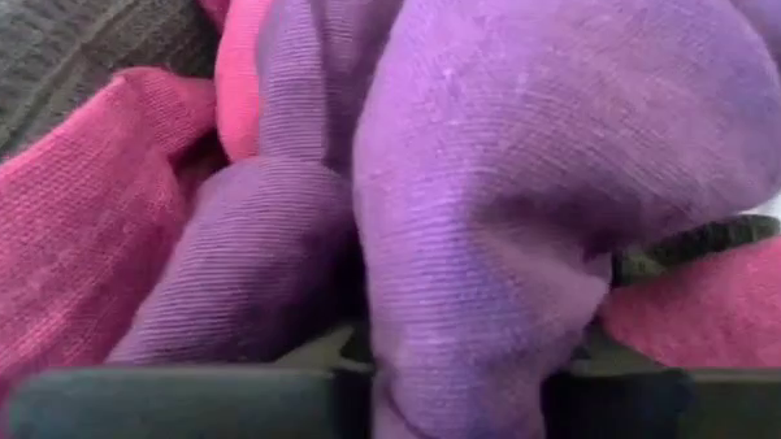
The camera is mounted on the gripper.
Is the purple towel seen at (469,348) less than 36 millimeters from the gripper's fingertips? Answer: no
